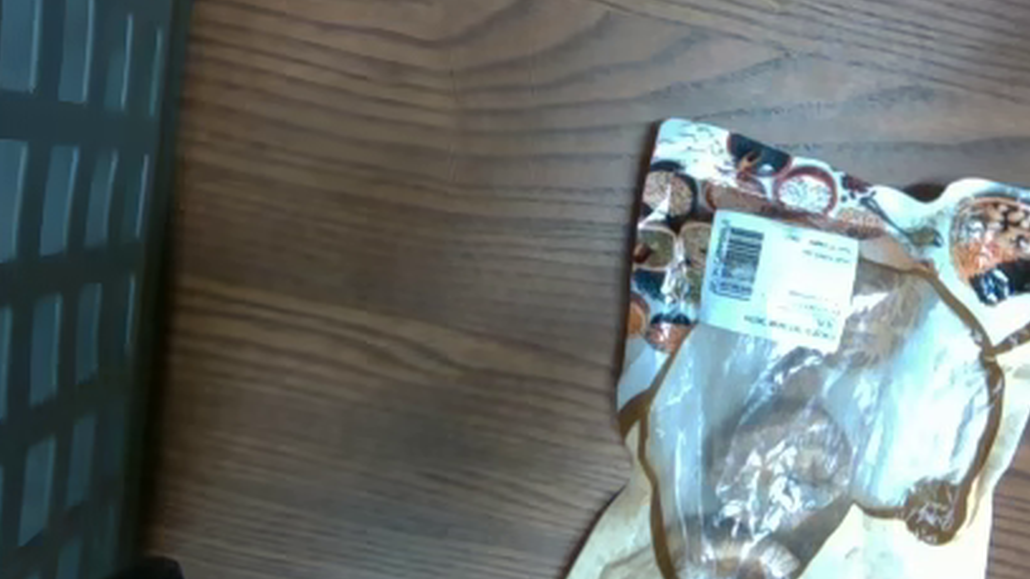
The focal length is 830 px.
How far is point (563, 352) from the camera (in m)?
0.303
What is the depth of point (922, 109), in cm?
29.7
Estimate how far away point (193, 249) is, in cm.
29.3
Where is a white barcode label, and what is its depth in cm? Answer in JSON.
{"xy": [775, 279], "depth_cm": 27.4}
